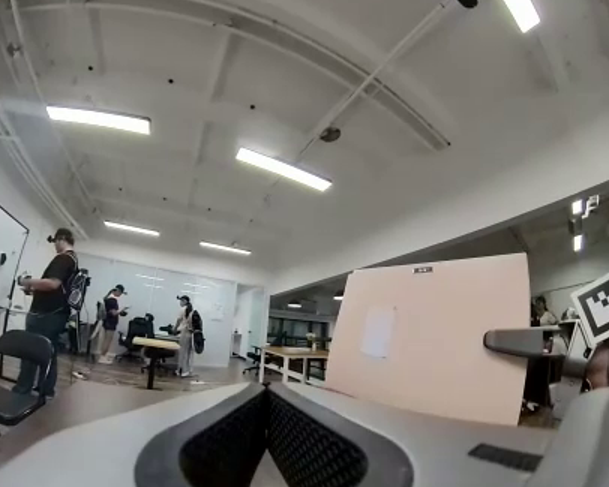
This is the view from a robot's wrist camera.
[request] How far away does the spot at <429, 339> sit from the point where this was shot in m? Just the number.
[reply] 0.3
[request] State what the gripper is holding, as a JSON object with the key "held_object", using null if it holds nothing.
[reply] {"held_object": null}
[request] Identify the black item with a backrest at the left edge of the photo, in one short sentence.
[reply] It is a black chair.
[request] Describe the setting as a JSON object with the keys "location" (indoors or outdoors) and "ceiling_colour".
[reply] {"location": "indoors", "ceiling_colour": "white"}
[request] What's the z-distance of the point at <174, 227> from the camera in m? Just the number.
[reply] 5.3
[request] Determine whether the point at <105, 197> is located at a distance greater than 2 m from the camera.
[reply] yes
